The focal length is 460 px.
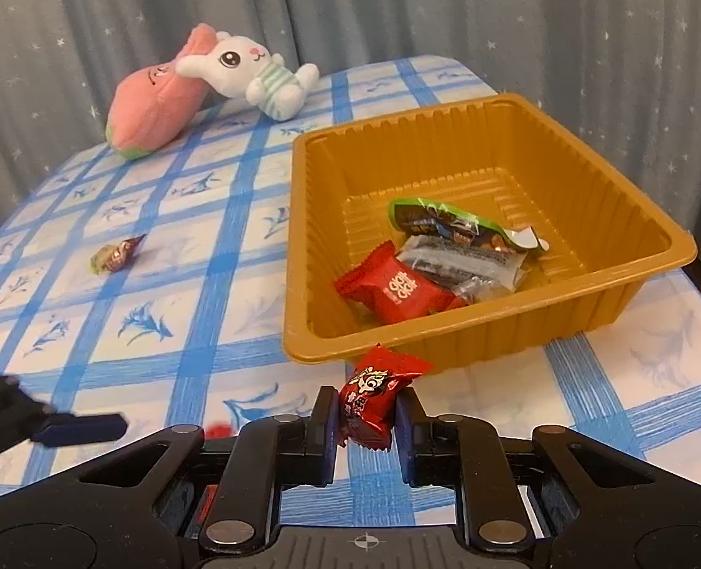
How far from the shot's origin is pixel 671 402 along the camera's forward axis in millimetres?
194

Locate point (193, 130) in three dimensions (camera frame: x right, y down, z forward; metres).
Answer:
(-0.256, -0.251, 0.702)

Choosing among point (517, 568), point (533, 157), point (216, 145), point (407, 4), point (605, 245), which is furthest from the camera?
point (407, 4)

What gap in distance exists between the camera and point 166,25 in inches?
30.93

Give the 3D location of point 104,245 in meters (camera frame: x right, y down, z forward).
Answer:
(-0.270, -0.042, 0.461)

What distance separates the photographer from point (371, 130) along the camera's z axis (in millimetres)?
390

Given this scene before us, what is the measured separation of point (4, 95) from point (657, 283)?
1.165 m

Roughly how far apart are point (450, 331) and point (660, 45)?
101.5 centimetres

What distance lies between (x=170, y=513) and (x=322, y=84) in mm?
768

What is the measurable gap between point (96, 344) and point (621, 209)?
0.389 m

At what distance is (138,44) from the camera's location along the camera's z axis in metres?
0.766

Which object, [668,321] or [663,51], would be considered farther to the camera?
[663,51]

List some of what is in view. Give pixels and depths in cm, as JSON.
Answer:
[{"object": "orange tray", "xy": [492, 336], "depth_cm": 22.2}, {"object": "white rabbit plush", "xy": [249, 71], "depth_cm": 56.7}, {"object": "green packet", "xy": [451, 224], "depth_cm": 30.9}, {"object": "pink plush", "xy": [153, 106], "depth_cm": 59.0}, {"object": "small red candy packet", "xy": [375, 395], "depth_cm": 12.9}]

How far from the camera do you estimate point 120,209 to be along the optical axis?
513 mm

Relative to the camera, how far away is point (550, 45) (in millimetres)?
788

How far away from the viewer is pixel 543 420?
21.1 centimetres

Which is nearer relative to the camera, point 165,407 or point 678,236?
point 678,236

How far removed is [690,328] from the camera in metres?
0.222
